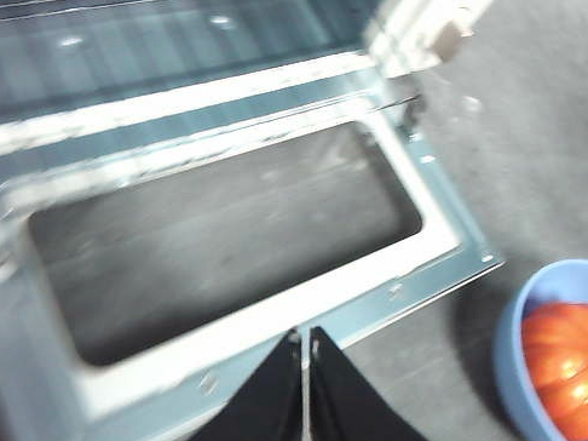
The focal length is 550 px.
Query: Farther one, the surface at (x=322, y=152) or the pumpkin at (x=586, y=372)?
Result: surface at (x=322, y=152)
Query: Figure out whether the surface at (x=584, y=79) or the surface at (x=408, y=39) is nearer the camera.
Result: surface at (x=408, y=39)
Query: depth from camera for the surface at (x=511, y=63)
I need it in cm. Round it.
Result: 51
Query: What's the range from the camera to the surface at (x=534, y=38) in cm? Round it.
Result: 54
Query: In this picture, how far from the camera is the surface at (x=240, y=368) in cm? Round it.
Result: 28
